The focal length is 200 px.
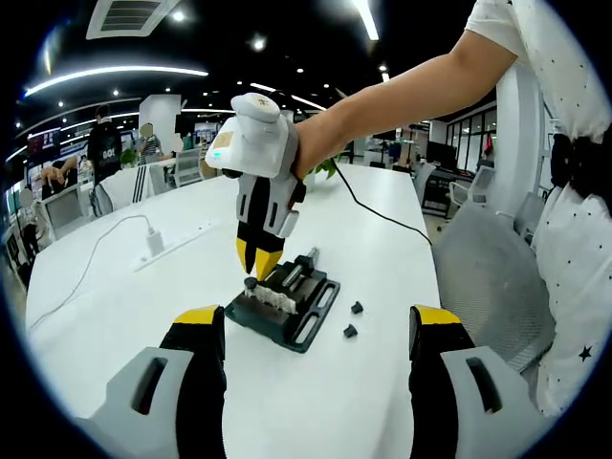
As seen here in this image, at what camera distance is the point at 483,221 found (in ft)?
1.045

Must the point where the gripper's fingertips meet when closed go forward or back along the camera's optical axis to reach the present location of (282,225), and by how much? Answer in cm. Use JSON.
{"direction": "forward", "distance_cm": 9.3}

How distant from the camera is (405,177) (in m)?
1.469

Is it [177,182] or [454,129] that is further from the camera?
[454,129]

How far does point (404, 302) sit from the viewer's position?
30.2 centimetres

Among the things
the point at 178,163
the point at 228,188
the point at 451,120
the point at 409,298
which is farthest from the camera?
the point at 451,120

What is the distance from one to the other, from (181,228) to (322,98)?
6.272 metres

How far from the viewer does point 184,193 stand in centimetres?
85.9

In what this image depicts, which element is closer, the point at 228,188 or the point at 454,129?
the point at 228,188

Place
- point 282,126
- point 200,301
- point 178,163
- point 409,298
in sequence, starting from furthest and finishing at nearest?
point 178,163, point 409,298, point 200,301, point 282,126

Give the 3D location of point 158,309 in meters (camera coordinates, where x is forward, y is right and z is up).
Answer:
(0.237, -0.257, -0.143)

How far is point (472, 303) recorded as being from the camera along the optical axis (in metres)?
0.239

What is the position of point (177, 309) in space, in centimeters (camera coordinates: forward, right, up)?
(24.9, -22.0, -13.9)

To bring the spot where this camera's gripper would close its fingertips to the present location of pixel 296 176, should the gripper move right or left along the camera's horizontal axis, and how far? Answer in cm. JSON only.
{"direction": "left", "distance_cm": 2.1}

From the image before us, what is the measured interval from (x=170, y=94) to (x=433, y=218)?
7007mm

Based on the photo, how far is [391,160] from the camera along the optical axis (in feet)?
14.972

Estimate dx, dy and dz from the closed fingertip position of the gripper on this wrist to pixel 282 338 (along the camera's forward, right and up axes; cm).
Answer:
(10.3, -4.2, -8.3)

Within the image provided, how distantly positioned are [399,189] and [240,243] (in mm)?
1008

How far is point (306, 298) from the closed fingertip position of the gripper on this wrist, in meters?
0.172

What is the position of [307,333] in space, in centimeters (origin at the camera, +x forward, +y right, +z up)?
(24.6, -0.9, -15.0)

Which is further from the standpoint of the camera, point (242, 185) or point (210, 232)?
point (210, 232)

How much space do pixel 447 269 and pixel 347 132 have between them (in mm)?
362

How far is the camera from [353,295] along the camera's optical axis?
322mm

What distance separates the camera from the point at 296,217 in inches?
8.47

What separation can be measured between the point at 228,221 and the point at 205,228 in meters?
0.078

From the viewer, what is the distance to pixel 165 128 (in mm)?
4068

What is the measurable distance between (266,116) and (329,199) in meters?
0.690
